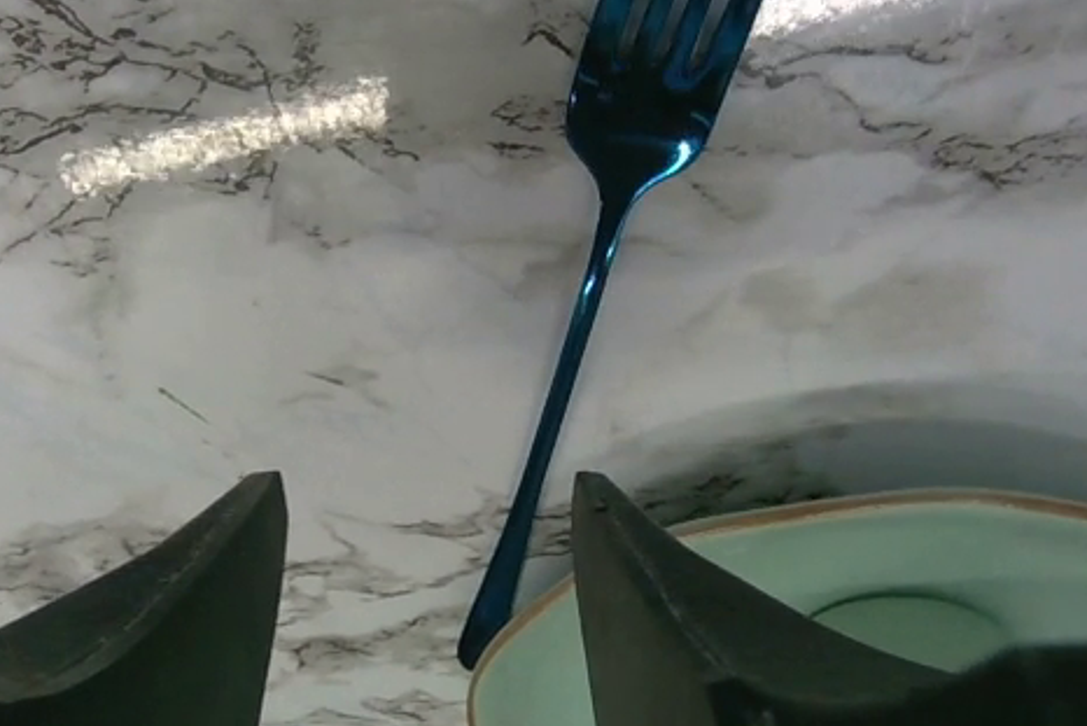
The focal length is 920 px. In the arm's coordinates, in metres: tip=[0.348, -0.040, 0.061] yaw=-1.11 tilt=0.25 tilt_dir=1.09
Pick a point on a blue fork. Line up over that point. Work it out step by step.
Blue fork: at (593, 281)
Where the gripper would land: (466, 328)
Error right in the picture ≈ 0.025 m
Error up in the picture ≈ 0.014 m
Picture right, in the arm's axes = (cos(yaw), sin(yaw)) = (cos(-1.11), sin(-1.11)) = (0.445, -0.896)
Picture up, in the arm's axes = (-sin(yaw), cos(yaw)) = (0.896, 0.445)
Move = error right × picture right + error up × picture up = 0.025 × (0.445, -0.896) + 0.014 × (0.896, 0.445) = (0.024, -0.016) m
Target = tip + move = (0.348, -0.040) + (0.024, -0.016) = (0.372, -0.056) m
Distance to move = √(0.024² + (-0.016)²) = 0.029 m
Already lined up (within 0.02 m)? 0.029 ≥ 0.02, so no
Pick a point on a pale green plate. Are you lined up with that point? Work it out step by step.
Pale green plate: at (924, 591)
Where the gripper would land: (466, 328)
Error right in the picture ≈ 0.104 m
Error up in the picture ≈ -0.060 m
Picture right, in the arm's axes = (cos(yaw), sin(yaw)) = (cos(-1.11), sin(-1.11)) = (0.445, -0.896)
Picture up, in the arm's axes = (-sin(yaw), cos(yaw)) = (0.896, 0.445)
Move = error right × picture right + error up × picture up = 0.104 × (0.445, -0.896) + (-0.060) × (0.896, 0.445) = (-0.007, -0.120) m
Target = tip + move = (0.348, -0.040) + (-0.007, -0.120) = (0.341, -0.160) m
Distance to move = √((-0.007)² + (-0.120)²) = 0.120 m
Lined up (within 0.02 m)? 0.120 ≥ 0.02, so no
